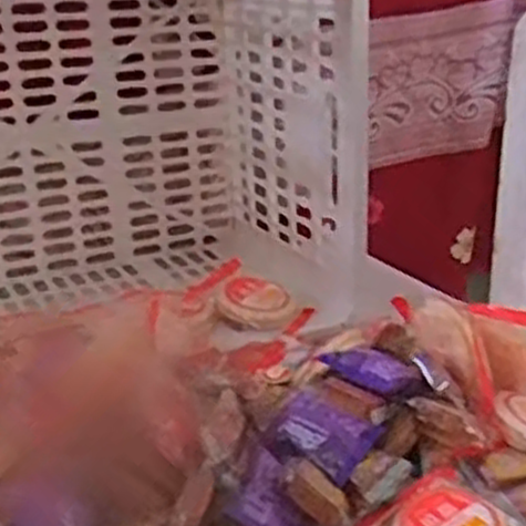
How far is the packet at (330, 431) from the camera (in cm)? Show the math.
Opposite edges: (276, 410), (363, 461)
Physical size: about 7.2 cm
Size in the image = sqrt((363 - 276)^2 + (461 - 410)^2) = 101 px
Focal length: about 880 px
Depth = focal length * physical size / size in the image = 880 * 7.2 / 101 = 62.7 cm
